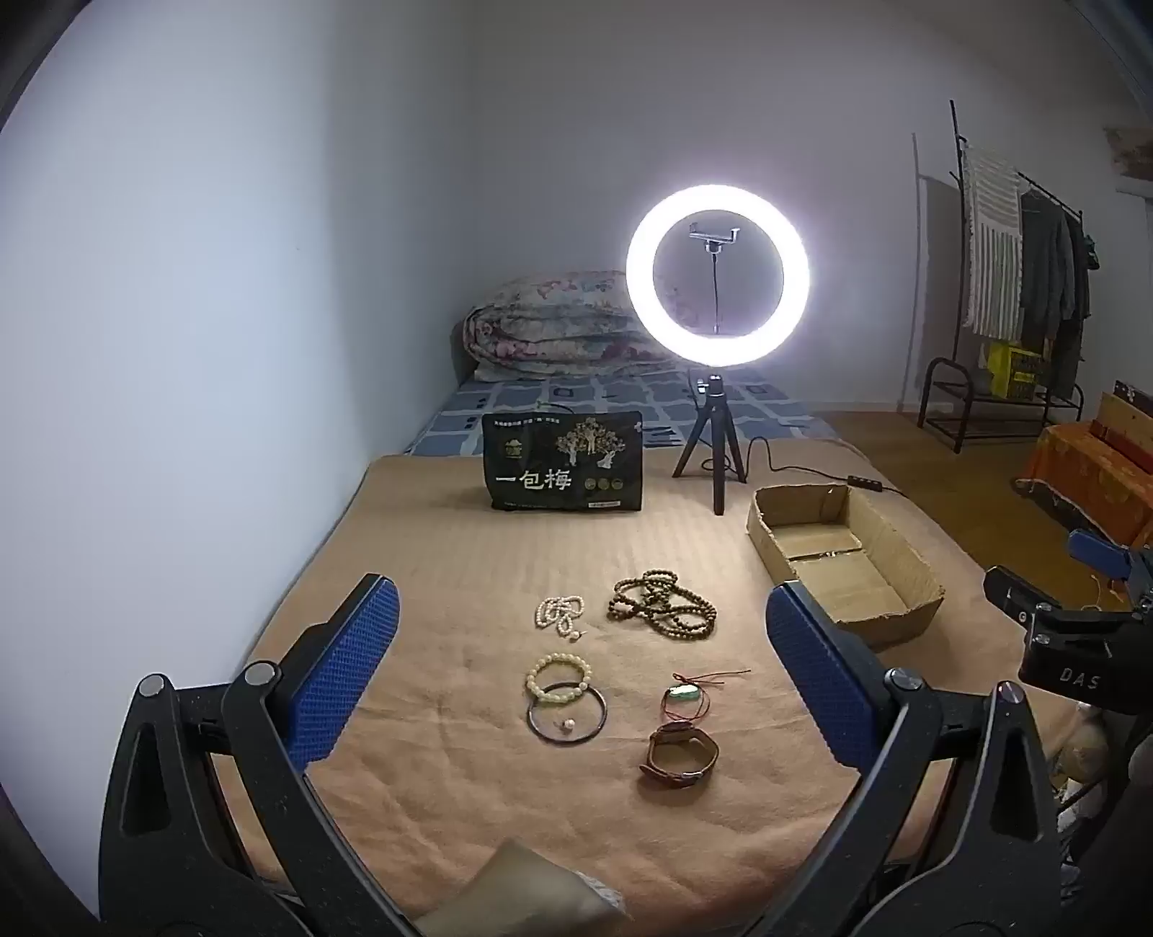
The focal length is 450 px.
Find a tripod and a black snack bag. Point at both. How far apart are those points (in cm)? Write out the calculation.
Tripod: at (718, 423), depth ≈ 64.5 cm
Black snack bag: at (564, 462), depth ≈ 64.7 cm
Gap in the image plane ≈ 23.9 cm
Depth gap = 64.7 − 64.5 = 0.2 cm
Straight-line distance = √(gap in the image plane² + depth gap²) = √(23.9² + 0.2²) = 23.9 cm
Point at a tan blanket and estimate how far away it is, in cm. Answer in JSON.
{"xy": [447, 793], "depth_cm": 26.9}
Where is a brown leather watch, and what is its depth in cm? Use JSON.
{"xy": [679, 754], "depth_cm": 30.1}
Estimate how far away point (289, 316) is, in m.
0.510
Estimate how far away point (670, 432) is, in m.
0.966
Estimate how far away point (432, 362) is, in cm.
116.5
